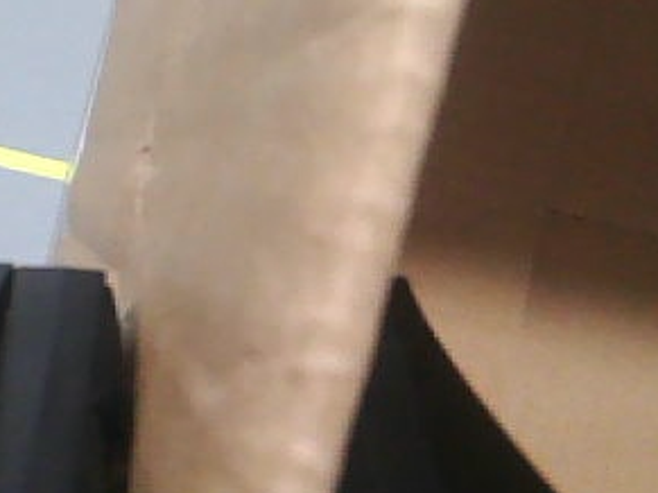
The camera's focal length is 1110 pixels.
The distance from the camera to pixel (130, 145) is 147 millimetres.
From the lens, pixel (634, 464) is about 373 millimetres away.
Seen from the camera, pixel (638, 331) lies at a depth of 361 millimetres.
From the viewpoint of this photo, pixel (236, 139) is 102 millimetres away.
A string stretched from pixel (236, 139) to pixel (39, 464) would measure 34 millimetres.
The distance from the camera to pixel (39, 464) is 86 millimetres.
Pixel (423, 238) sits 373 millimetres from the camera.
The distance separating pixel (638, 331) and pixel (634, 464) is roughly 43 millimetres.
